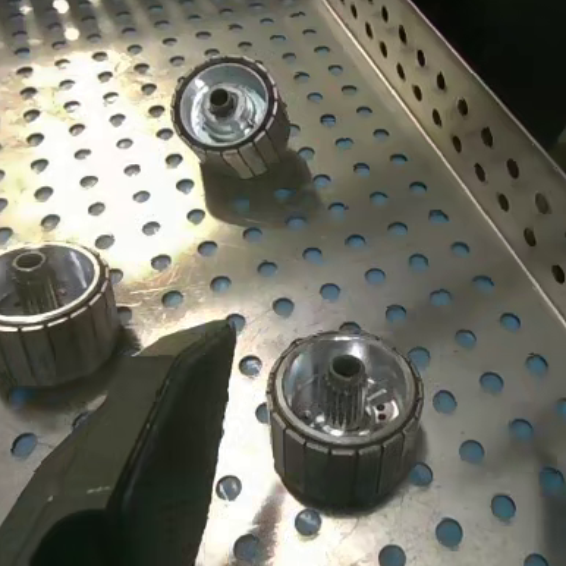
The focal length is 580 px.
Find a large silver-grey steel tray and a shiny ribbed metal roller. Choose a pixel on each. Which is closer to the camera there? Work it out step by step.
Large silver-grey steel tray: at (420, 225), depth ≈ 19.8 cm
Shiny ribbed metal roller: at (34, 305), depth ≈ 15.3 cm
Comparison: 15.3 < 19.8
Closer to the camera: shiny ribbed metal roller
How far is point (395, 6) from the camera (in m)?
0.221
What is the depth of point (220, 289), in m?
0.182
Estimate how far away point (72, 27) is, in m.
0.267
